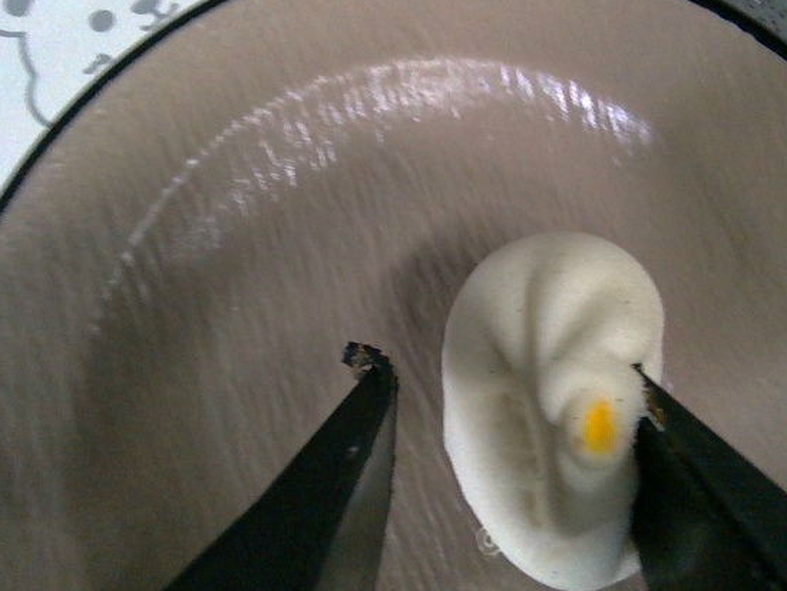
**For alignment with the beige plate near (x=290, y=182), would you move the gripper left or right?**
Left

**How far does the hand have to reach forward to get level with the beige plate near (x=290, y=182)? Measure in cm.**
6.4 cm

